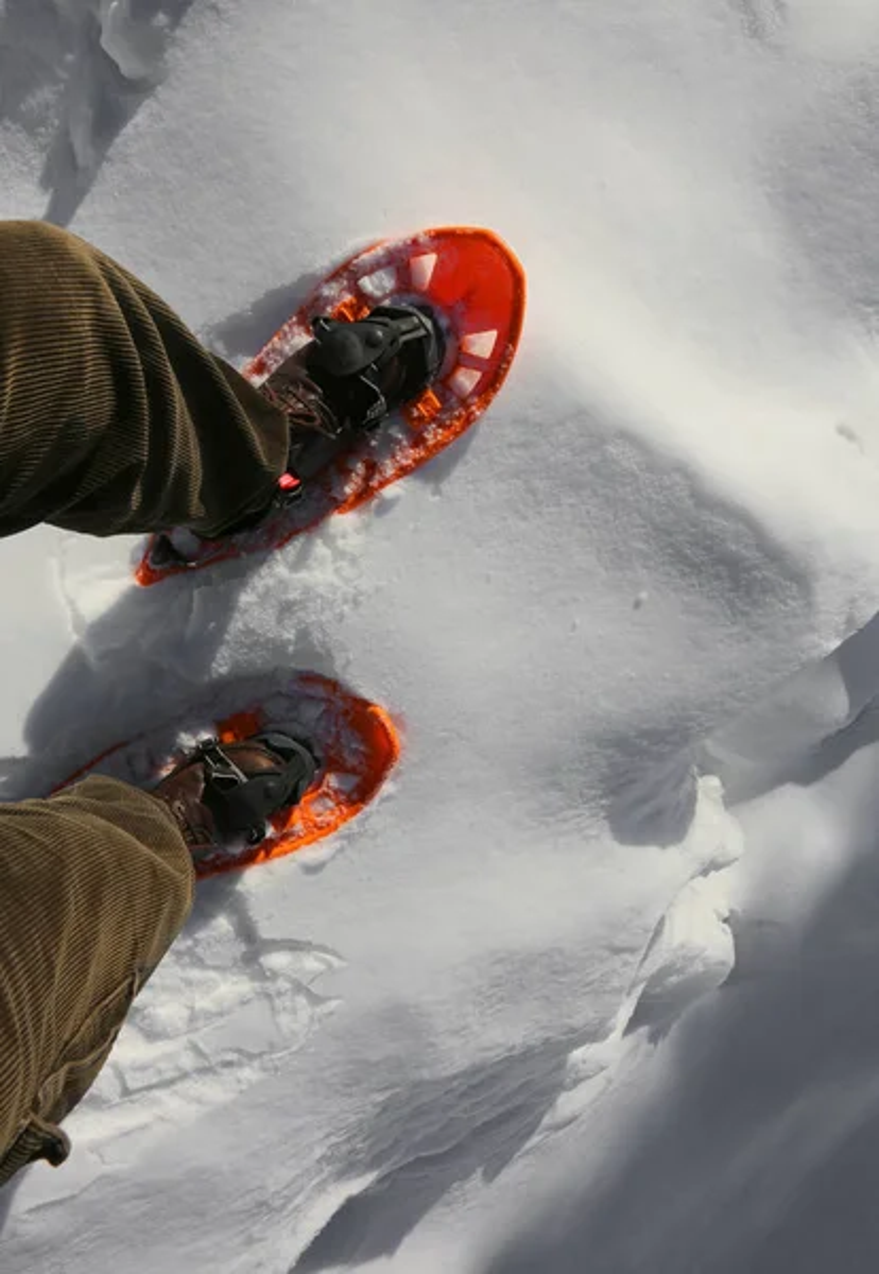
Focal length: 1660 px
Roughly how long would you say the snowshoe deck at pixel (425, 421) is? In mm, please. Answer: 571 millimeters
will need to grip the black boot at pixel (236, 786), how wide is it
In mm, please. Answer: 131 millimeters
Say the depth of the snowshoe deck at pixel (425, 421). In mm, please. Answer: 1951 millimeters
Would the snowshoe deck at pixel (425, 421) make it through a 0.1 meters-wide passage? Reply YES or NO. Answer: NO
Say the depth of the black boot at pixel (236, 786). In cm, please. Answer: 191.1 centimeters
